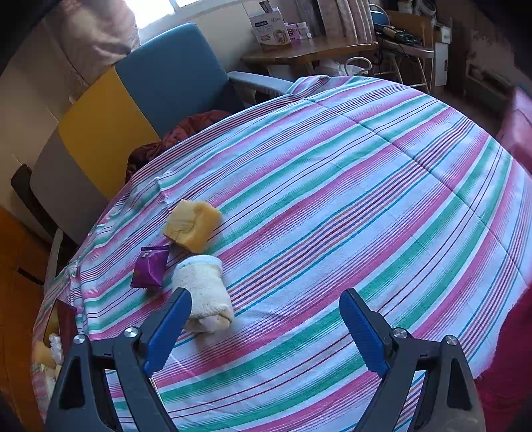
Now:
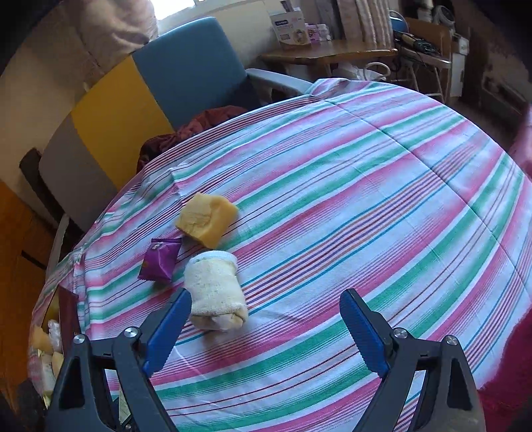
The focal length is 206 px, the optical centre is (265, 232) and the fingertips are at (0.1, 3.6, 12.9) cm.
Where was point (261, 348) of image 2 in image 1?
[249, 347]
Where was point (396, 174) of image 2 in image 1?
[377, 167]
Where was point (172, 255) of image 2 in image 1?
[161, 262]
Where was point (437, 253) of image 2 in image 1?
[422, 243]
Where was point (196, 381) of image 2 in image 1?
[191, 383]
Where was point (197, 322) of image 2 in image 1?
[186, 325]
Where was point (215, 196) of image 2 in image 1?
[199, 202]
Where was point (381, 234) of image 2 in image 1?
[363, 227]
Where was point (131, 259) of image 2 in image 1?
[123, 269]
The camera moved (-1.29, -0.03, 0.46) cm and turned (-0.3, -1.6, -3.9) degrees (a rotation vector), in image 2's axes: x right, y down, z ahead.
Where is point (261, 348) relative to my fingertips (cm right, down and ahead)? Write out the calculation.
Same point in image 1: (249, 347)
Lens distortion: too large to triangulate
Estimated depth ≈ 16.2 cm
Right of the camera ≈ -0.4 cm
Down from the camera ≈ 10.4 cm
From the fingertips = (right, down, depth) - fingertips = (-0.4, 10.4, 16.2) - (0.1, 3.6, 12.9) = (-0.5, 6.8, 3.3) cm
Would the fingertips close on that exact spot? no
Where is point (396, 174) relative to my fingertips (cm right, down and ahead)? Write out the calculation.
Same point in image 1: (377, 167)
Lens distortion: too large to triangulate
Estimated depth ≈ 21.2 cm
Right of the camera ≈ 16.6 cm
Down from the camera ≈ -7.3 cm
From the fingertips = (right, down, depth) - fingertips = (16.6, -7.3, 21.2) - (0.1, 3.6, 12.9) = (16.5, -10.9, 8.3) cm
Would the fingertips close on that exact spot? no
